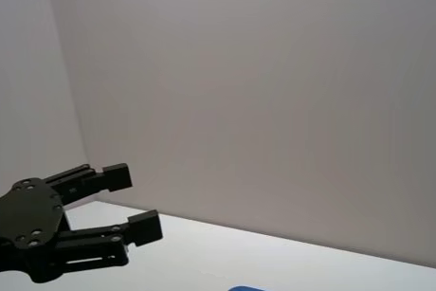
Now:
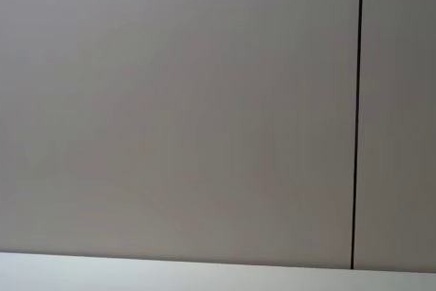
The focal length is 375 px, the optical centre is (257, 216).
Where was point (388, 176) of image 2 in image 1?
out of view
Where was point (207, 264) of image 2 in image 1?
[379, 259]
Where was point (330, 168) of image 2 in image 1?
out of view
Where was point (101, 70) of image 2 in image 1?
[289, 39]
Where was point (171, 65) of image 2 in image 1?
[367, 29]
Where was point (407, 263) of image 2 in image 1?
out of view
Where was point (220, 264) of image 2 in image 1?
[395, 262]
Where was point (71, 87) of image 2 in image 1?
[256, 59]
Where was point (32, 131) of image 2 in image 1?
[216, 104]
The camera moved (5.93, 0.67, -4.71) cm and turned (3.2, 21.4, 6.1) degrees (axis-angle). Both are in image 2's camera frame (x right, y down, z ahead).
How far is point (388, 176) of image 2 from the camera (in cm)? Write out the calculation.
Match in image 1: out of view, so can't triangulate
Estimated depth ~ 53.3 cm
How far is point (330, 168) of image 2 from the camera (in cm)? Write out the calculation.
Match in image 1: out of view, so can't triangulate
Estimated depth ~ 54.8 cm
